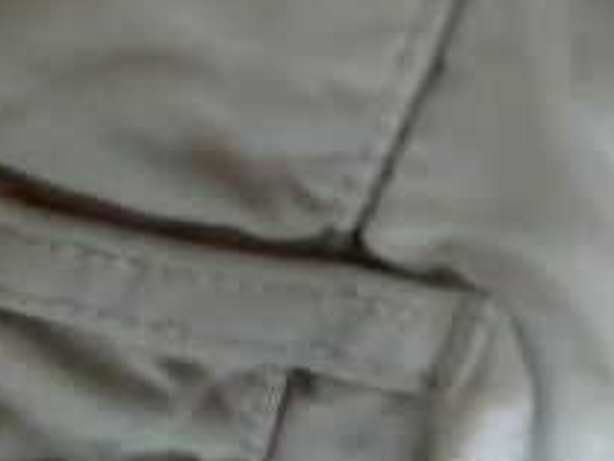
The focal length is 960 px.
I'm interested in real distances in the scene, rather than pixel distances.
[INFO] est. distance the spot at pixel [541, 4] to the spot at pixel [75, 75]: 38 mm
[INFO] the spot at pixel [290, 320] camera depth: 91 mm
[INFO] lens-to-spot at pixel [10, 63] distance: 75 mm
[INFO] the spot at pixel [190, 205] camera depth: 84 mm
